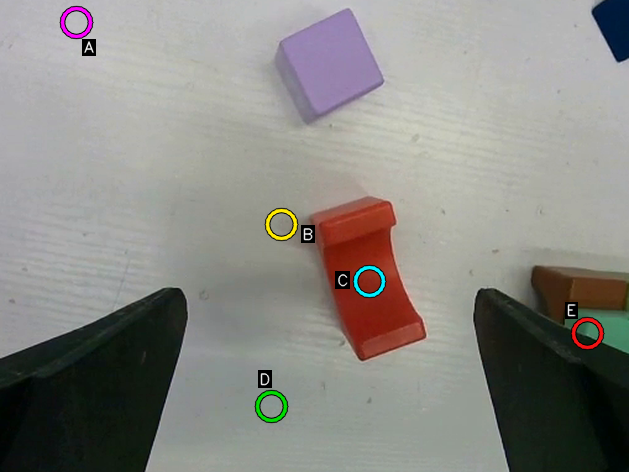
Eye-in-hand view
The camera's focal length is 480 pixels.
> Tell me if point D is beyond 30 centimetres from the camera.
No
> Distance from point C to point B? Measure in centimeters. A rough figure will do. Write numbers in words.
Four centimetres
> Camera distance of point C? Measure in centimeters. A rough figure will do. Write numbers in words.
Twenty centimetres
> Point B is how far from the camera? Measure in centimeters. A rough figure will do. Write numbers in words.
Twenty-one centimetres
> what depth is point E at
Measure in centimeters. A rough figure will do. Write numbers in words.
Nineteen centimetres
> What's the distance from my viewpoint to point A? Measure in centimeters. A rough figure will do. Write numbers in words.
Nineteen centimetres
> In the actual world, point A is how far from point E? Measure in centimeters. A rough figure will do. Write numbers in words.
Twenty-three centimetres
